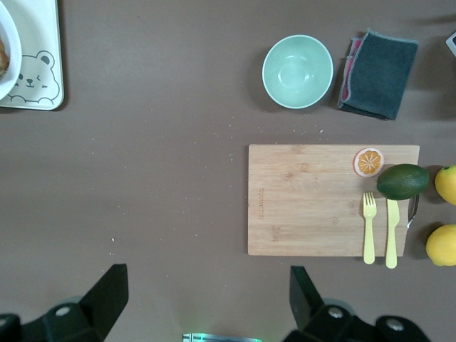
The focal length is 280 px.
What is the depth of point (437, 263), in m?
0.55
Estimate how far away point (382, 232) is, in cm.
56.6
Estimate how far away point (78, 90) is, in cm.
54.3
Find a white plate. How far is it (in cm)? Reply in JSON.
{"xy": [11, 75], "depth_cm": 53.7}
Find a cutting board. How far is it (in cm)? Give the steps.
Position in the image: (306, 189)
Endpoints: (333, 145), (333, 256)
Span in the image = 256 - 145 = 111 px
Actual span ≈ 23.6 cm
Depth = focal length · actual span / span in the image = 280 · 23.6 / 111 = 59.5 cm
